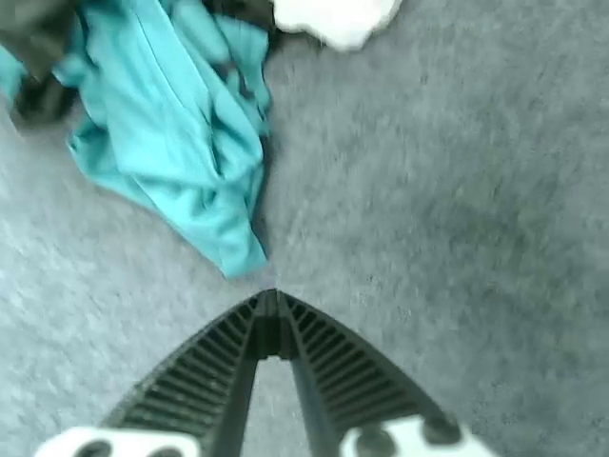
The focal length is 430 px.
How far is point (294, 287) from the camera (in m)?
0.283
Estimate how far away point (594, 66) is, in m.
0.280
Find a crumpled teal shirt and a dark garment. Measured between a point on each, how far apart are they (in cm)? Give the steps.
Crumpled teal shirt: at (171, 133), depth ≈ 25.2 cm
Dark garment: at (33, 43), depth ≈ 23.2 cm
Offset across the image ≈ 8.2 cm
Depth offset = 25.2 − 23.2 = 2.0 cm
Straight-line distance = √(offset across the image² + depth offset²) = √(8.2² + 2.0²) = 8.4 cm
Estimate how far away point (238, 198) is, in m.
0.259
